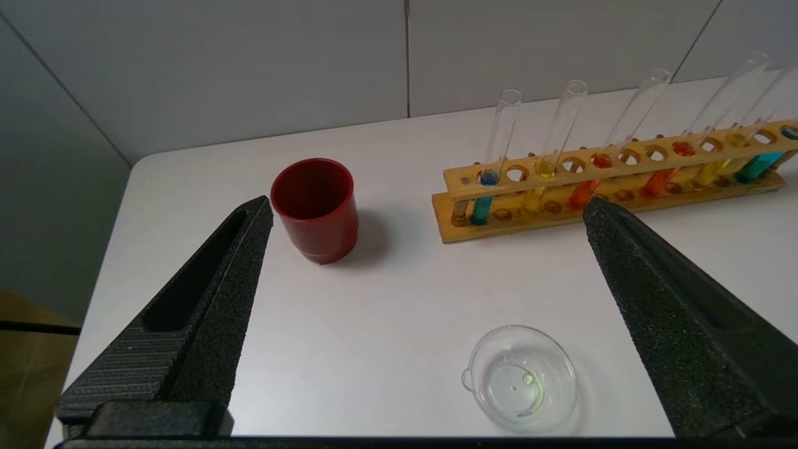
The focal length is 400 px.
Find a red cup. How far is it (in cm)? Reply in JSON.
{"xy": [314, 184], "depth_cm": 44.0}
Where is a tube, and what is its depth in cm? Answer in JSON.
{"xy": [511, 98], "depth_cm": 33.1}
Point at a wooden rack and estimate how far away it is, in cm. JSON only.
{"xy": [630, 172], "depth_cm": 40.0}
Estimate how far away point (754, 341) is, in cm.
7.1
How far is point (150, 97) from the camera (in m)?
0.494
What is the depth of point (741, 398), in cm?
6.5
